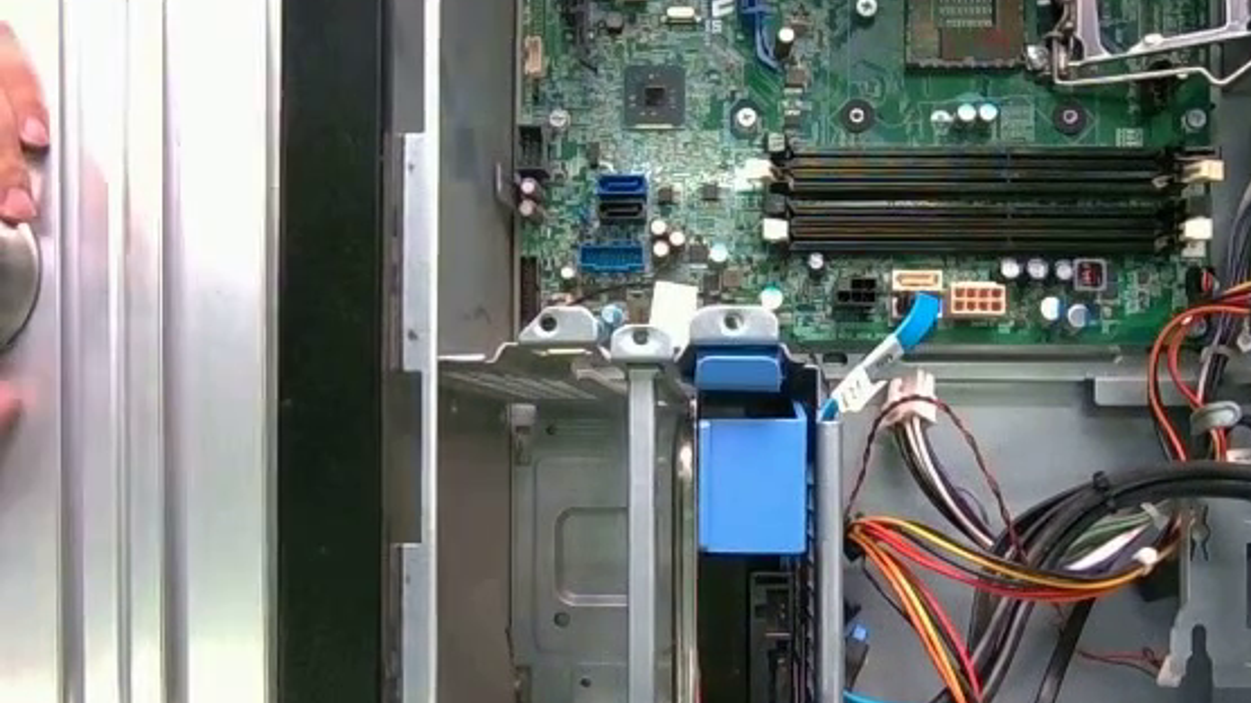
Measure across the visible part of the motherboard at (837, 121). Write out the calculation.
Physical size ~ 24.4 cm
Endpoints: (521, 121), (1209, 121)
Apparent size = 1209 - 521 = 688 px
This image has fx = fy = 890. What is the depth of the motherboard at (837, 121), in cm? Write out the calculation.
Distance = focal length * physical size / apparent size = 890 * 24.4 / 688 = 31.6 cm
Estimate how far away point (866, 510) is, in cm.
32.6
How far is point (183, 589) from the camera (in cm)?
33.8
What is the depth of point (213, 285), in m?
0.338
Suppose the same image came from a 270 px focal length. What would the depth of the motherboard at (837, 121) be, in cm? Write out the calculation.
Distance = focal length * physical size / apparent size = 270 * 24.4 / 688 = 9.6 cm
